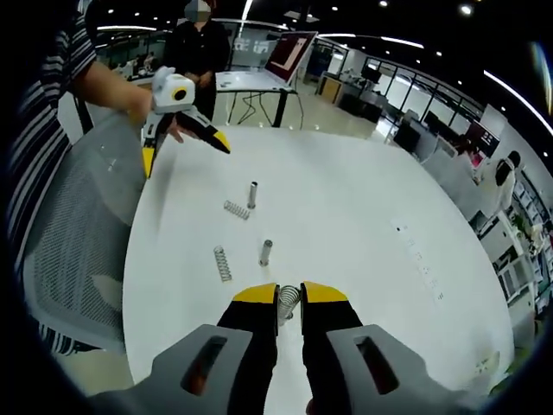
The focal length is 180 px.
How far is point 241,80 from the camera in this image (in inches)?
21.80

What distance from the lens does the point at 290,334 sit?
20.5cm

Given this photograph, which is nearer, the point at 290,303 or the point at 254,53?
the point at 290,303

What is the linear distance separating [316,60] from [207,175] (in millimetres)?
5891

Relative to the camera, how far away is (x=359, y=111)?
421.1 centimetres

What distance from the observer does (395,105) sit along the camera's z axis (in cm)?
413.5

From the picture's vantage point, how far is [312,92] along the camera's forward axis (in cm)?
457.4

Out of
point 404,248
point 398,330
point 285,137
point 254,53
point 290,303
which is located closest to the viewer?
point 290,303

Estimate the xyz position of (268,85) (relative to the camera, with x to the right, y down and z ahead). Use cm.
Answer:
(-5.5, -42.5, 54.7)

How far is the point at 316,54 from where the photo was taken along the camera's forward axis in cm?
409.2

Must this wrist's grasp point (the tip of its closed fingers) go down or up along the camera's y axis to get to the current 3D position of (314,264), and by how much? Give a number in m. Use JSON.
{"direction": "down", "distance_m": 0.039}

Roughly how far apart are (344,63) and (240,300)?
6.316 meters

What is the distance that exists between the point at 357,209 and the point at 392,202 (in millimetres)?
165

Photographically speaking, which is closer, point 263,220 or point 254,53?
point 263,220

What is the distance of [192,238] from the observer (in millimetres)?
274

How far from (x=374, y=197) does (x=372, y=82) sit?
500.3 cm

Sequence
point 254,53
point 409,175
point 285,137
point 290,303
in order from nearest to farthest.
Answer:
point 290,303
point 285,137
point 409,175
point 254,53

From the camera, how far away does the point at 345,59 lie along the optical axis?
4091mm

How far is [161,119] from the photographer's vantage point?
0.238 metres

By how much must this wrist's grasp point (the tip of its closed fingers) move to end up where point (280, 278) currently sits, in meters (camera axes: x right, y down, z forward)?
(-0.009, 0.051, 0.138)

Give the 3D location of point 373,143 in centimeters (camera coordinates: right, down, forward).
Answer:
(45.3, -30.8, 80.8)

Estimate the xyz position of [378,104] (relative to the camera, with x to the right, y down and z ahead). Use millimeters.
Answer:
(2734, -2901, 4168)

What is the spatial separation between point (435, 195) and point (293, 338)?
0.849 m

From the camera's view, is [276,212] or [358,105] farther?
[358,105]

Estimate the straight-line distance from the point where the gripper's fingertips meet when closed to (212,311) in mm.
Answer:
152

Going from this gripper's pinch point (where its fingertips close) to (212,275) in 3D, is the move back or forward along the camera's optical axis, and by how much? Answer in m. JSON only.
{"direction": "forward", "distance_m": 0.116}

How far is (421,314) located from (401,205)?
34.1 centimetres
